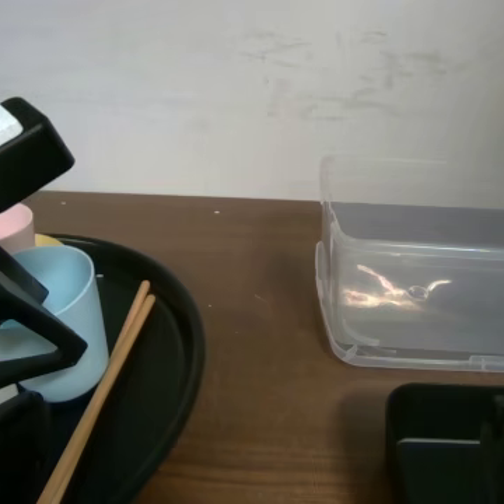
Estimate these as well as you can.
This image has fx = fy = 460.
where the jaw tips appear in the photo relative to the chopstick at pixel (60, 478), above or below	above
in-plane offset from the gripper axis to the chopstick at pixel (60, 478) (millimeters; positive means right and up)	(-108, -137)
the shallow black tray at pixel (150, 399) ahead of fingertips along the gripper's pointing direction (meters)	0.164
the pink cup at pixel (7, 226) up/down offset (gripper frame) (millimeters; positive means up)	-56
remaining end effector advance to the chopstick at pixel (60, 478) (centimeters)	9.4
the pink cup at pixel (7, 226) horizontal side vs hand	left
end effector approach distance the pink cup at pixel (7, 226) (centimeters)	25.1
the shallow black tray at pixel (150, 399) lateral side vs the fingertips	left
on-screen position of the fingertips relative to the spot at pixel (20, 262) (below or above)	below
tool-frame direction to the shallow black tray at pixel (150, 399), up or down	down
